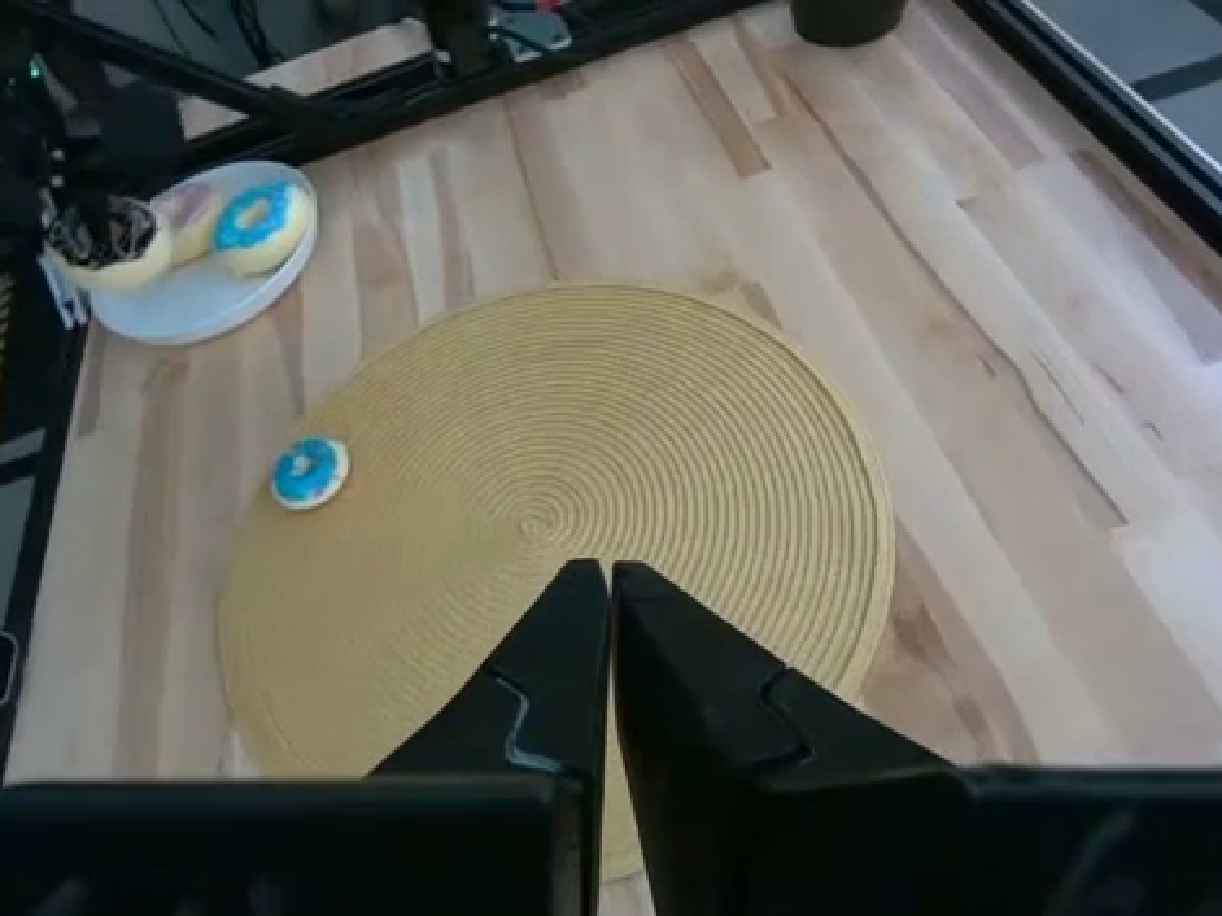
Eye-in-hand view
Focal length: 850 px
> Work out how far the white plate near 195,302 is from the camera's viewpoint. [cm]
approx. 63.9 cm
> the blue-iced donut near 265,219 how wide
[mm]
approx. 82 mm
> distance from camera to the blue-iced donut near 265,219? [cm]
approx. 63.5 cm
